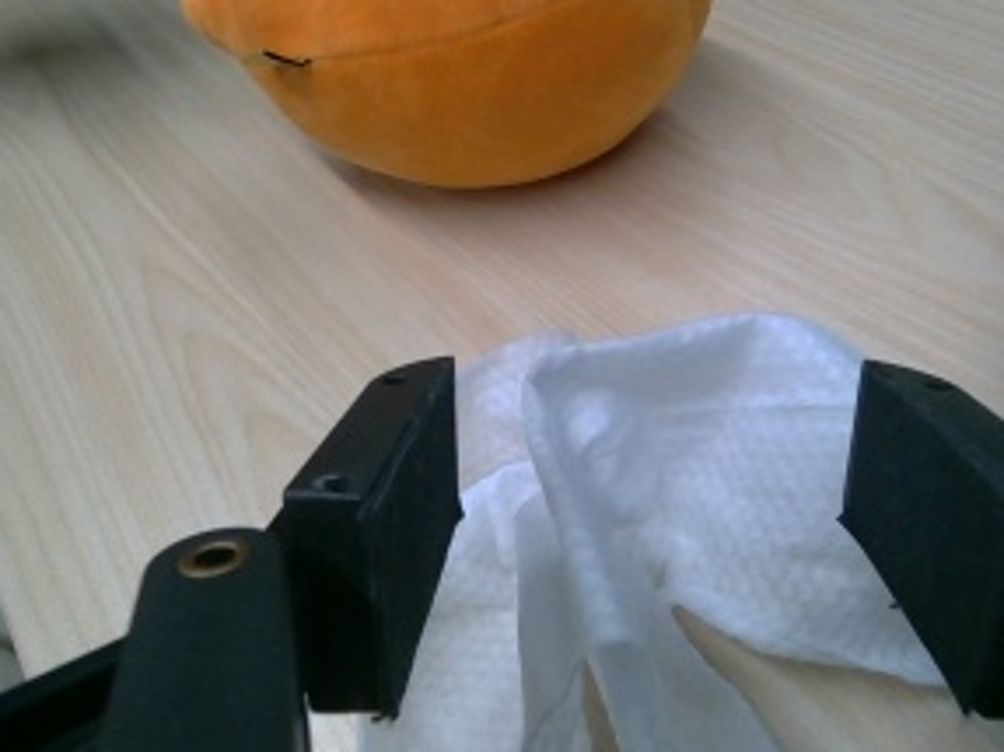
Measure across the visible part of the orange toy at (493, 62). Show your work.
Actual span ≈ 12.0 cm
Endpoints: (246, 62), (683, 62)
Span in pixels = 683 - 246 = 437 px
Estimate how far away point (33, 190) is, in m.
0.283
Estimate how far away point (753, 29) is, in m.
0.286
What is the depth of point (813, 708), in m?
0.140
